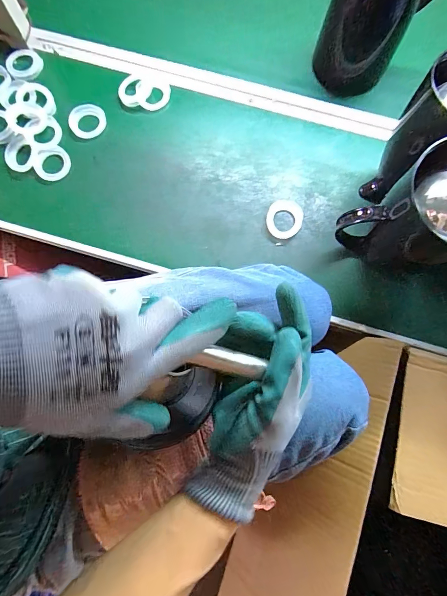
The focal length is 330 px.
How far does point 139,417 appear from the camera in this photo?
0.212m

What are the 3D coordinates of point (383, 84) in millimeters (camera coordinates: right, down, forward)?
(298, -397, 623)

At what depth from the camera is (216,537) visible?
0.843ft

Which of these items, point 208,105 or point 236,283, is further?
point 208,105

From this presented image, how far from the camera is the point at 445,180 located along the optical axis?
14.50 inches

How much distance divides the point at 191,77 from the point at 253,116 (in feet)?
0.425

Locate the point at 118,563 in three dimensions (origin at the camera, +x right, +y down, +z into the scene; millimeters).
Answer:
(-82, 206, 260)

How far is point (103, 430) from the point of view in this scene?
0.205 metres

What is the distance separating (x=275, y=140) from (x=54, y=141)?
0.367m

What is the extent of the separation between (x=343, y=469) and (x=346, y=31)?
657 mm

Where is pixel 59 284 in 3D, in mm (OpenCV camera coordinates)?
(-87, -7, 177)

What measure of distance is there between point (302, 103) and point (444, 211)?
1.118ft

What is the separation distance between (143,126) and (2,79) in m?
0.261

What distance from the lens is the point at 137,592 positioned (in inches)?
9.45

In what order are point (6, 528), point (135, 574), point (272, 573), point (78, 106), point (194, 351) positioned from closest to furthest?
point (194, 351) < point (135, 574) < point (6, 528) < point (272, 573) < point (78, 106)

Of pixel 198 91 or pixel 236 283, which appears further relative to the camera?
pixel 198 91

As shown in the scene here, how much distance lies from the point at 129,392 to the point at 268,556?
1.473 feet

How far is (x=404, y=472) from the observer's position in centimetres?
42.5

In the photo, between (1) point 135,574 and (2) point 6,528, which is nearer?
(1) point 135,574

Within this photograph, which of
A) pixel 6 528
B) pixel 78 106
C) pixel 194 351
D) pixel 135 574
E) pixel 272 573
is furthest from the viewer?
pixel 78 106

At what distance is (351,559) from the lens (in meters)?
0.394

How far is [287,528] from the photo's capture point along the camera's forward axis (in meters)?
0.478

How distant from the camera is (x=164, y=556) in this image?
0.252m
